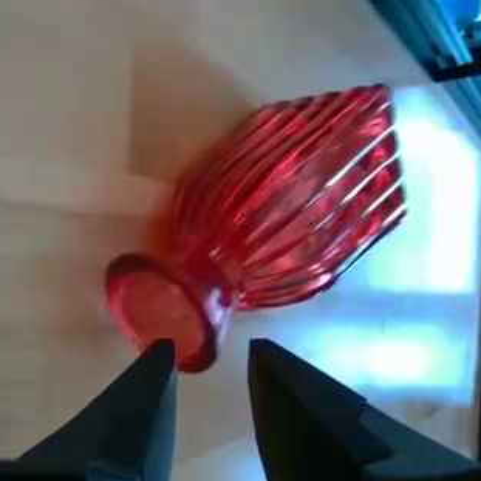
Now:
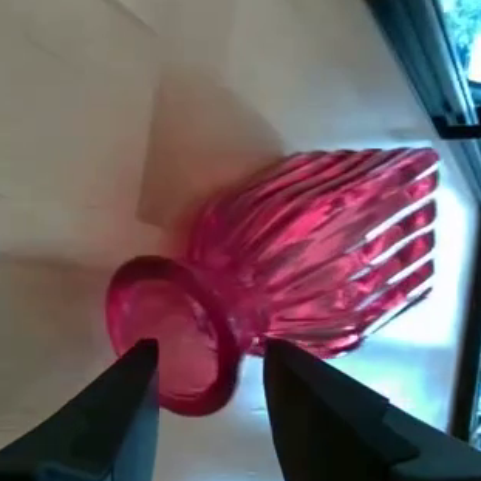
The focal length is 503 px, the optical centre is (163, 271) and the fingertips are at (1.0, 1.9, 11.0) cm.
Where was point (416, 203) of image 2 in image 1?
[376, 139]
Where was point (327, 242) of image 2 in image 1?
[293, 196]
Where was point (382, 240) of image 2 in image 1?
[346, 182]
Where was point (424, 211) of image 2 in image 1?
[383, 144]
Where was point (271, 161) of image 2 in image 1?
[244, 116]
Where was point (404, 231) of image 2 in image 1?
[365, 168]
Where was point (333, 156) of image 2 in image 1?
[295, 106]
